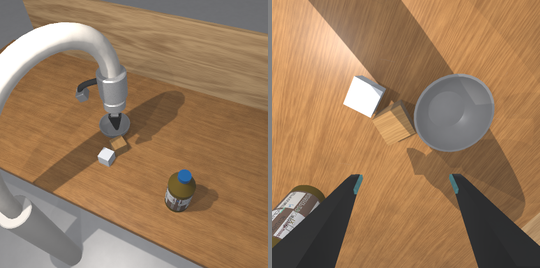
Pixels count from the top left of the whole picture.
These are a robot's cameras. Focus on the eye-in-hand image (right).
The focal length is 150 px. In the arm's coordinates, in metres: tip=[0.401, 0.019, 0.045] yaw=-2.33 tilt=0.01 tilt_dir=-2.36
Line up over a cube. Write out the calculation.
Cube: pixel (394, 123)
Spot straight below the gripper: (405, 130)
Offset right in the picture: about -0.014 m
Offset up in the picture: about 0.010 m
Picture right, in the arm's axes = (cos(yaw), sin(yaw)) = (cos(-2.33), sin(-2.33)) = (-0.688, -0.725)
Picture up, in the arm's axes = (-sin(yaw), cos(yaw)) = (0.725, -0.688)
Move = offset right * picture right + offset up * picture up = -0.014 * (-0.688, -0.725) + 0.010 * (0.725, -0.688) = (0.017, 0.003) m
Goal = tip + move = (0.401, 0.019) + (0.017, 0.003) = (0.418, 0.022) m
Distance to move = sqrt(0.017^2 + 0.003^2) = 0.017 m
Lined up before the move (within 0.02 m)? 0.017 < 0.02, so yes
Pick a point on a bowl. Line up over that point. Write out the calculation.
Bowl: pixel (454, 112)
Spot straight below the gripper: (405, 130)
Offset right in the picture: about 0.075 m
Offset up in the picture: about 0.014 m
Picture right, in the arm's axes = (cos(yaw), sin(yaw)) = (cos(-2.33), sin(-2.33)) = (-0.688, -0.725)
Picture up, in the arm's axes = (-sin(yaw), cos(yaw)) = (0.725, -0.688)
Move = offset right * picture right + offset up * picture up = 0.075 * (-0.688, -0.725) + 0.014 * (0.725, -0.688) = (-0.041, -0.064) m
Goal = tip + move = (0.401, 0.019) + (-0.041, -0.064) = (0.360, -0.045) m
Distance to move = sqrt((-0.041)^2 + (-0.064)^2) = 0.076 m
Lined up before the move (within 0.02 m)? 0.076 >= 0.02, so no
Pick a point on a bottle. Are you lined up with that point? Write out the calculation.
Bottle: pixel (294, 210)
Spot straight below the gripper: (405, 130)
Offset right in the picture: about -0.173 m
Offset up in the picture: about -0.128 m
Picture right, in the arm's axes = (cos(yaw), sin(yaw)) = (cos(-2.33), sin(-2.33)) = (-0.688, -0.725)
Picture up, in the arm's axes = (-sin(yaw), cos(yaw)) = (0.725, -0.688)
Move = offset right * picture right + offset up * picture up = -0.173 * (-0.688, -0.725) + (-0.128) * (0.725, -0.688) = (0.026, 0.213) m
Goal = tip + move = (0.401, 0.019) + (0.026, 0.213) = (0.427, 0.232) m
Distance to move = sqrt(0.026^2 + 0.213^2) = 0.215 m
Lined up (within 0.02 m)? 0.215 >= 0.02, so no
